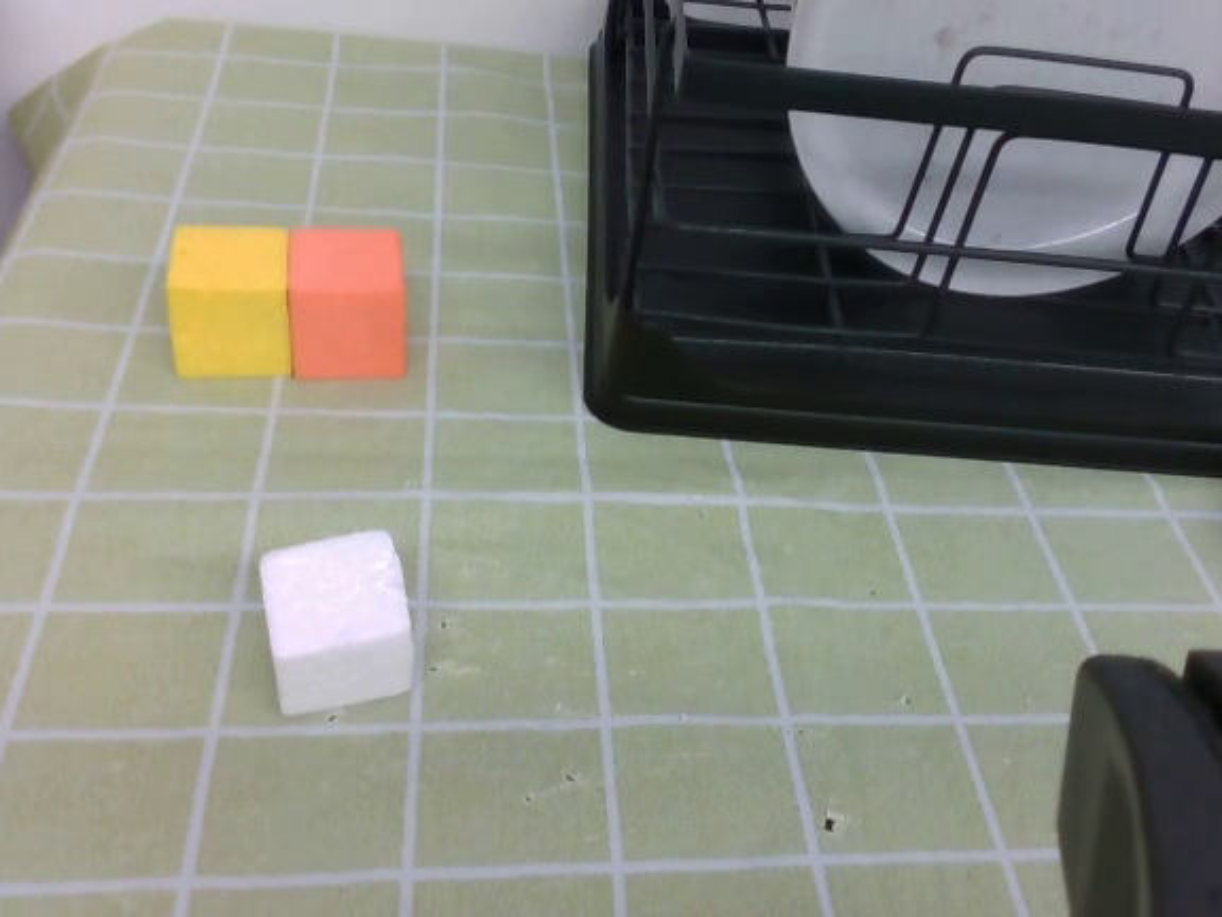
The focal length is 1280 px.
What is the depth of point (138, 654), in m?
0.353
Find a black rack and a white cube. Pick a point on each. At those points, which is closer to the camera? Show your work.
Black rack: at (743, 321), depth ≈ 44.2 cm
White cube: at (336, 610), depth ≈ 33.6 cm
Depths: 33.6 < 44.2
Closer to the camera: white cube
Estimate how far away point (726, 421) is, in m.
0.449
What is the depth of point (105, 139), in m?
0.562
